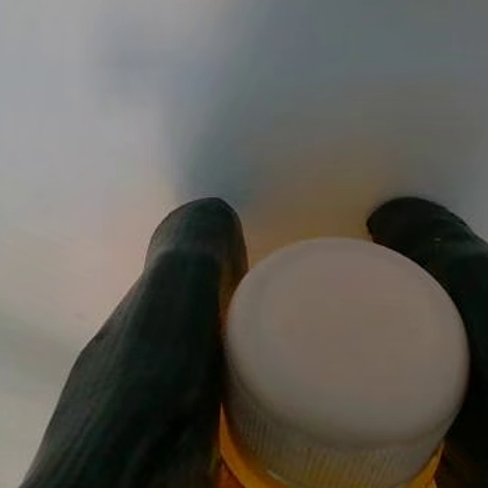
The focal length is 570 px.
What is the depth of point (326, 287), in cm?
6.9
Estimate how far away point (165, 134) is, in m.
0.096
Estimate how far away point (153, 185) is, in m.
0.103
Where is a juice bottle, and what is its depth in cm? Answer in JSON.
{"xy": [341, 371], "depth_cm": 6.1}
